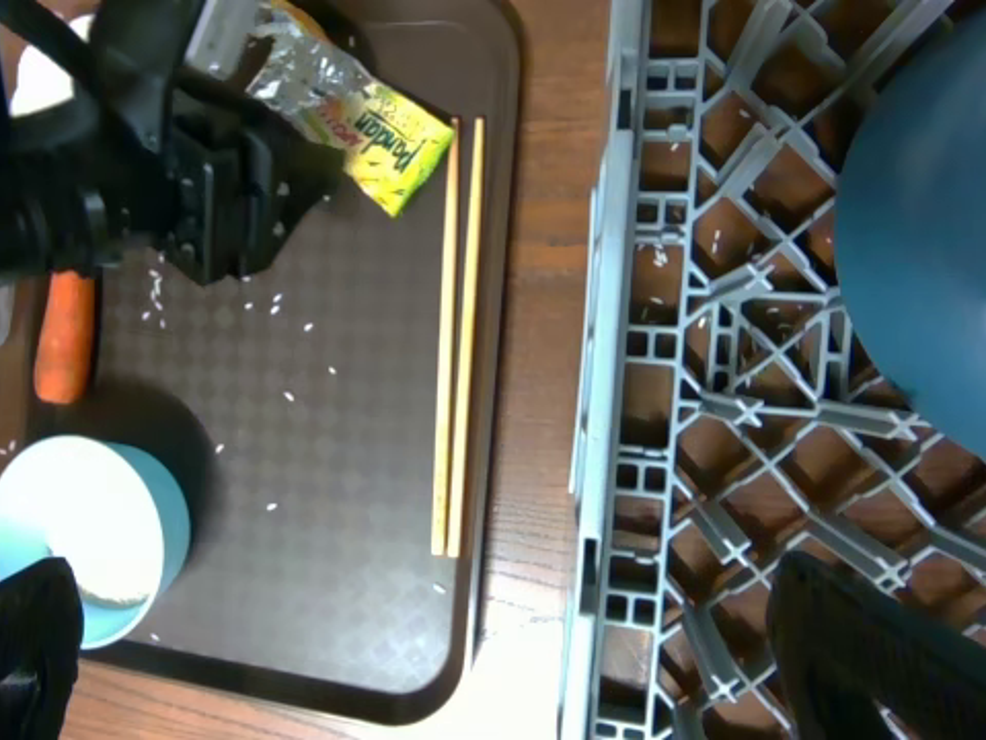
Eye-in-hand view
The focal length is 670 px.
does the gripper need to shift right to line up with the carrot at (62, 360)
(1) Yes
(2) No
(2)
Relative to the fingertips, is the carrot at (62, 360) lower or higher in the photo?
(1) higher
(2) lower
(1)
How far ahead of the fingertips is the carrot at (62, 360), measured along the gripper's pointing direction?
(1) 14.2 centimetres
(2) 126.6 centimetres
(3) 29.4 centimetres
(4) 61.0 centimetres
(3)
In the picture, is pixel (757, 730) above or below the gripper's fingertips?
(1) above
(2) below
(2)
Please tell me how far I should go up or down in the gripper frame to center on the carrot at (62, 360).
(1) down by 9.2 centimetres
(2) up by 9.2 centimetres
(1)
